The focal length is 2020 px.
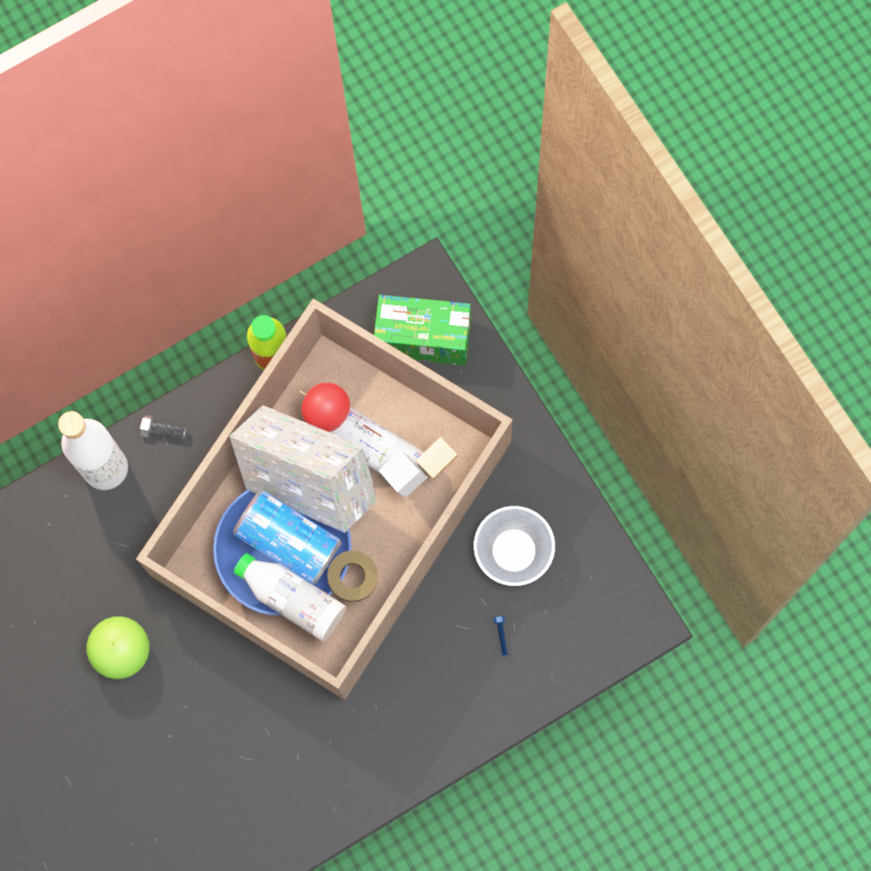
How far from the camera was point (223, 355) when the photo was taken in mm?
3374

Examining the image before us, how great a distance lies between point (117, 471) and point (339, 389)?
30.9cm

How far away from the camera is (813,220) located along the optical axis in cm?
341.1

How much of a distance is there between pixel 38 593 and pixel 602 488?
1.049 m

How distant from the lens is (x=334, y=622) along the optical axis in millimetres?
2508

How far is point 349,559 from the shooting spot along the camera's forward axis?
2537mm

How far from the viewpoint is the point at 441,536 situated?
254.3 centimetres

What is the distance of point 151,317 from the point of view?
126.58 inches

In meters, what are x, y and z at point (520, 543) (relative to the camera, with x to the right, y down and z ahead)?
(0.110, 0.140, 2.621)

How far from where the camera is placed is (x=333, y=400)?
2557 mm

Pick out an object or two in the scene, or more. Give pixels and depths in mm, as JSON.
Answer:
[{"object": "bolt", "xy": [160, 428], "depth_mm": 2653}, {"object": "block", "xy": [436, 458], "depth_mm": 2576}]

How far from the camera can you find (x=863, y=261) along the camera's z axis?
3.392 m

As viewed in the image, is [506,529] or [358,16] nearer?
[506,529]

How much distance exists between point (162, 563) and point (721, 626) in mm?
1045

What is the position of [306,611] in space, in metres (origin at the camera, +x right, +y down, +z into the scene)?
(-0.159, 0.217, 2.491)

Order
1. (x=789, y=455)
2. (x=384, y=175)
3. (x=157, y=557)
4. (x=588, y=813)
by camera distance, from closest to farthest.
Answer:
1. (x=789, y=455)
2. (x=157, y=557)
3. (x=588, y=813)
4. (x=384, y=175)

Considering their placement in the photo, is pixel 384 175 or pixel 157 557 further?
pixel 384 175

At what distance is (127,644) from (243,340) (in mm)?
948
